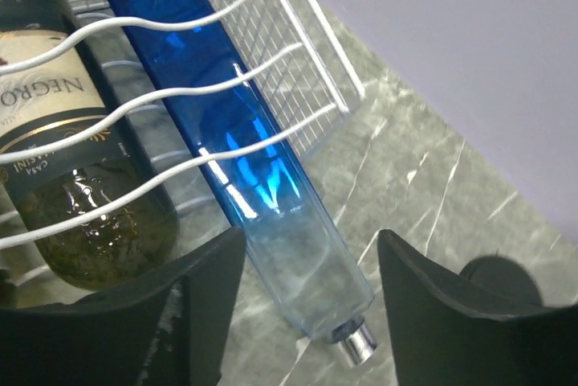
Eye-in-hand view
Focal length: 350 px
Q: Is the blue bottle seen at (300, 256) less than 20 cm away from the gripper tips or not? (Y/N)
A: Y
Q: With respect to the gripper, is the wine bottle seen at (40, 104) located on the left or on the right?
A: left
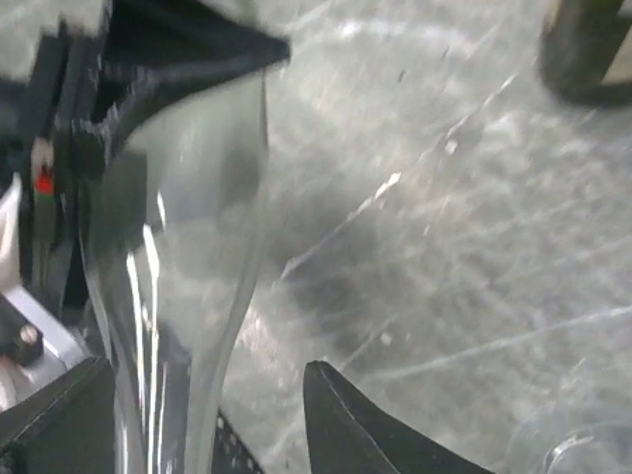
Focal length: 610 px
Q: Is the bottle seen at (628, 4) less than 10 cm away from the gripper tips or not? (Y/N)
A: N
